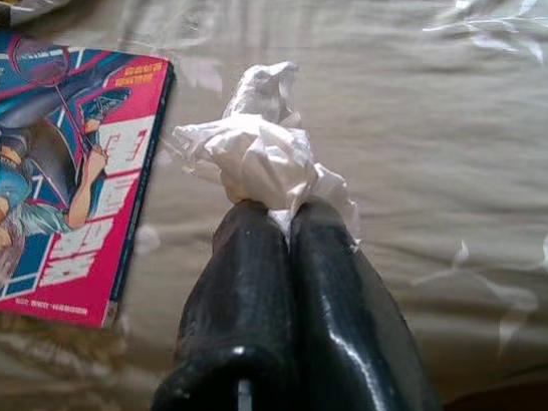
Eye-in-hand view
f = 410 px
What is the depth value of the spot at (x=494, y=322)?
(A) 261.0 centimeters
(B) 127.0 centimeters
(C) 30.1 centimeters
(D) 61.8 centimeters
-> C
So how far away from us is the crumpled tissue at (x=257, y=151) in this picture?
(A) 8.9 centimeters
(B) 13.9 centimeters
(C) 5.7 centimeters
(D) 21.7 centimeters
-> A
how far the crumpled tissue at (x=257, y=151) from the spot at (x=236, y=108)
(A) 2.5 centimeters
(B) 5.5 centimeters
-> A
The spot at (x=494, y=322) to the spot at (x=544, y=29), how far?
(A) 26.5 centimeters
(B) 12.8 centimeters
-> A
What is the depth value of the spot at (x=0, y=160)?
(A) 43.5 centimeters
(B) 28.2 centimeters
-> B
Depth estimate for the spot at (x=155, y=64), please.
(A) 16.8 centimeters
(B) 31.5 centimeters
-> B
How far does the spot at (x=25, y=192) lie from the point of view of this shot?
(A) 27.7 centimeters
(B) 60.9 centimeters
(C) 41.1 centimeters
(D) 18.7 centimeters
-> A
